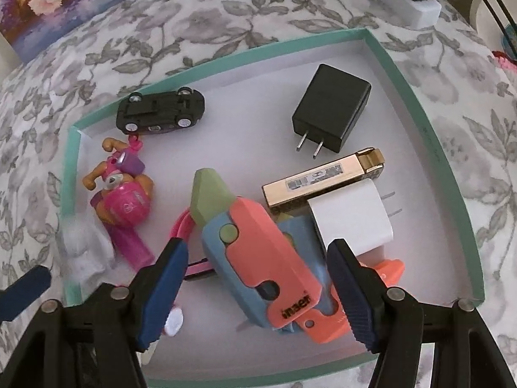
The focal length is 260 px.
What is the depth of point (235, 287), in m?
0.127
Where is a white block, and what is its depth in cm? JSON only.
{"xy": [352, 213], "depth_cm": 13.9}
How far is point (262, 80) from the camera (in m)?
0.213
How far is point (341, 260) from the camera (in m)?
0.093
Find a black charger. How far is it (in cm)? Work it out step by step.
Location: (333, 102)
Edges: (301, 99), (353, 127)
Span in the image = √((353 - 301)² + (127 - 99)²) = 59 px
Actual span ≈ 3.9 cm
Depth = focal length · actual span / span in the image = 260 · 3.9 / 59 = 17.2 cm
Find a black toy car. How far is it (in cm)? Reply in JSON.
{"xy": [161, 112], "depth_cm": 19.2}
